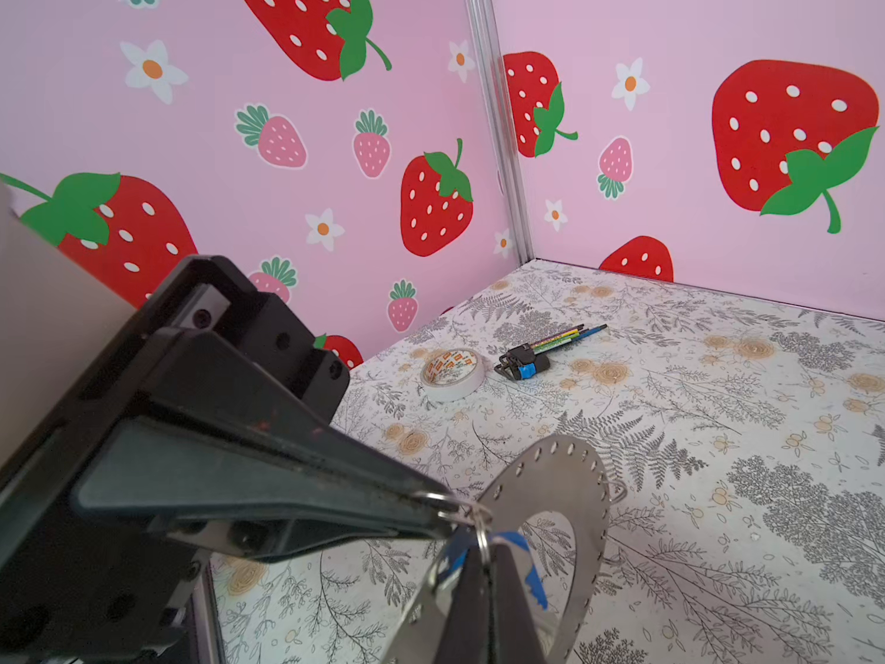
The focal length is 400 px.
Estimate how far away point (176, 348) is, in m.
0.10
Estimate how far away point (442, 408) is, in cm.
53.3
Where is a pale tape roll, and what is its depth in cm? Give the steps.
Pixel: (452, 376)
Opposite edges: (424, 389), (482, 360)
Size in pixels = sqrt((482 - 424)^2 + (389 - 360)^2) = 65 px
True size: about 9.0 cm
Depth = focal length * true size / size in pixels = 400 * 9.0 / 65 = 55.4 cm
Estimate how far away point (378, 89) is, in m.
0.66
